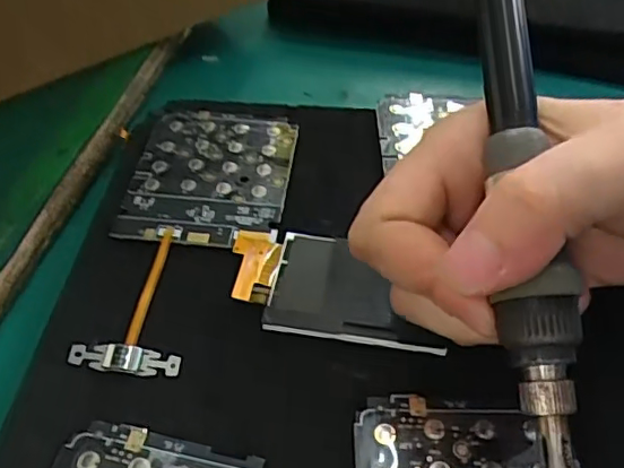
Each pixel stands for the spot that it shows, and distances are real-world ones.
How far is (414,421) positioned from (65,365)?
0.110 metres

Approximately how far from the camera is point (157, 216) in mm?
246

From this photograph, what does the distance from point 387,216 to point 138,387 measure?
0.309ft

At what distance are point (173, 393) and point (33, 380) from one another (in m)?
0.046

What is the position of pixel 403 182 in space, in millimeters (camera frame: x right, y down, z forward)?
(25, -14, 176)

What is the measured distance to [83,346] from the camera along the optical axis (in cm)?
20.6

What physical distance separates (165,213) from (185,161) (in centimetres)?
3.1

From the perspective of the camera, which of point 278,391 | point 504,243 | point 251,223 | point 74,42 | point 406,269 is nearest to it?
point 504,243

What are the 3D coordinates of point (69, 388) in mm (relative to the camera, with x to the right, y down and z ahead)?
(-75, 48, 199)

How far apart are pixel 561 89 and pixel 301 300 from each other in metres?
0.238

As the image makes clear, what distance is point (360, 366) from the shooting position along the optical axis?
20.8 cm

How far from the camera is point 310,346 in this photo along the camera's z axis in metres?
0.212

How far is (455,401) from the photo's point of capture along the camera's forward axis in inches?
7.56

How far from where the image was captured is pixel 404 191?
0.174m

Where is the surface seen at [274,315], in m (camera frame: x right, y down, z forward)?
(-0.013, 0.027, 0.215)

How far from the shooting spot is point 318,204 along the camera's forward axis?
255 mm

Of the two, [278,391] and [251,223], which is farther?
[251,223]

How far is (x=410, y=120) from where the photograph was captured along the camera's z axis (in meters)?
0.290

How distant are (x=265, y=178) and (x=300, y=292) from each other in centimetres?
6.0

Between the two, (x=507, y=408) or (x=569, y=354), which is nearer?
(x=569, y=354)

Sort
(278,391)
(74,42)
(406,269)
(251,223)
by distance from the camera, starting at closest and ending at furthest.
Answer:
(406,269) → (278,391) → (251,223) → (74,42)

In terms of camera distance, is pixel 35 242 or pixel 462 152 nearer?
pixel 462 152

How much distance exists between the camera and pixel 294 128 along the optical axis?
282mm
